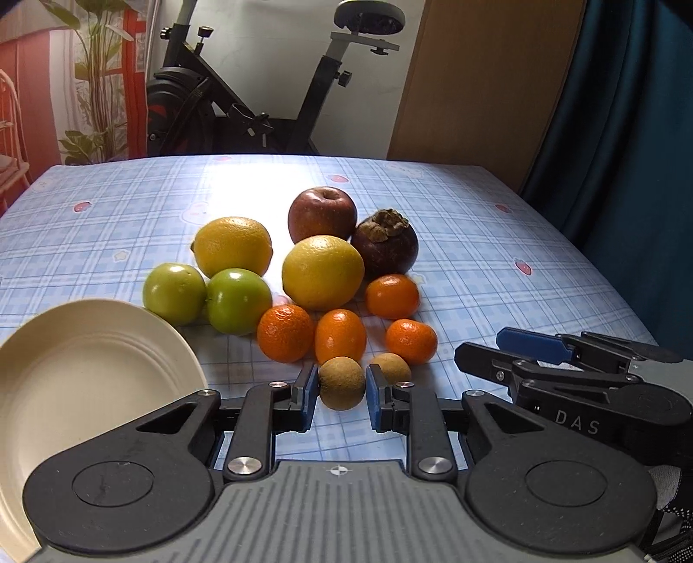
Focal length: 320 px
Question: What is the depth value of the tablecloth at pixel 477,260? Give it in meters. Use a full sentence. Don't guess: give 'can't see it' if it isn't shown.
Answer: The distance from the camera to the tablecloth at pixel 477,260 is 0.341 metres.

Question: Need depth of the spot at 258,247 from the camera. Give it in meters. Use a full sentence.
Answer: The distance from the camera to the spot at 258,247 is 0.231 metres.

Question: Which of the spot at 376,312 and the small brown fruit at pixel 341,383 is the camera farther from? Use a full sentence. Don't guess: give 'can't see it' if it isn't shown.
Answer: Between the spot at 376,312 and the small brown fruit at pixel 341,383, the more distant from the lens is the spot at 376,312.

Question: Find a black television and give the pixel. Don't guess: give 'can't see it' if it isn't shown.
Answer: can't see it

Question: What's the depth to the cream plate? Give it in meters. Use a full sentence. Don't guess: give 'can't see it' if it isn't shown.
Answer: The estimated depth of the cream plate from the camera is 0.167 metres.

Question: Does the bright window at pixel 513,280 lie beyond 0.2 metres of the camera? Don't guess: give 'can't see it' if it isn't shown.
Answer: can't see it

